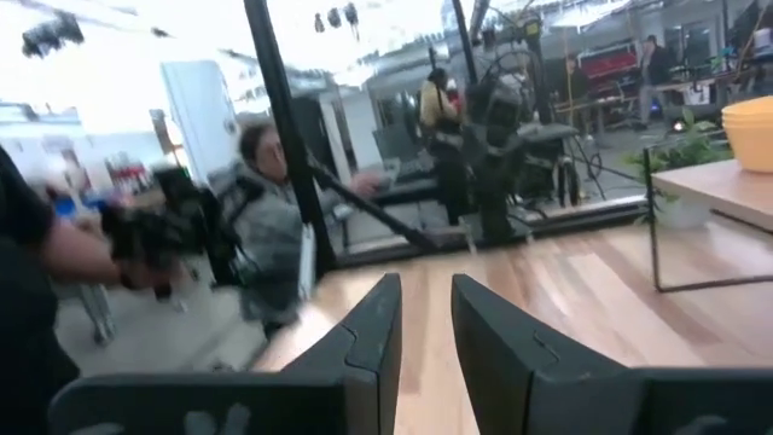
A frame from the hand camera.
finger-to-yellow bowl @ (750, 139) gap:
40.5 centimeters.
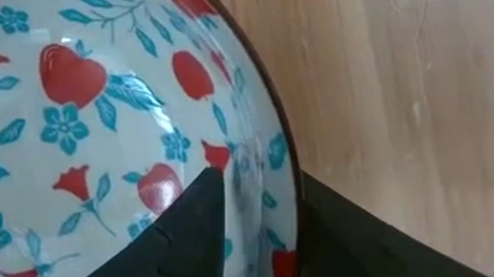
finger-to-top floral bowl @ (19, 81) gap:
7.7 centimeters.
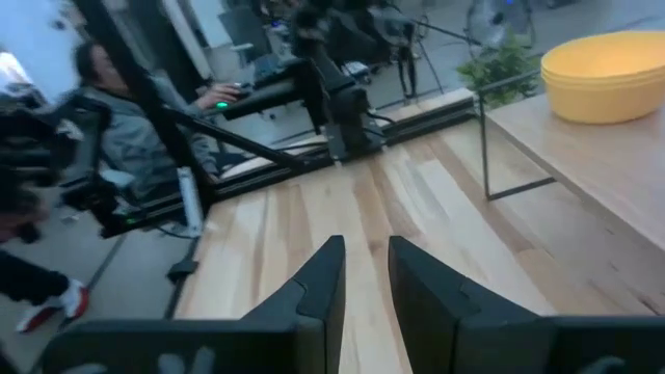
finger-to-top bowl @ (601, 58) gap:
44.5 centimeters.
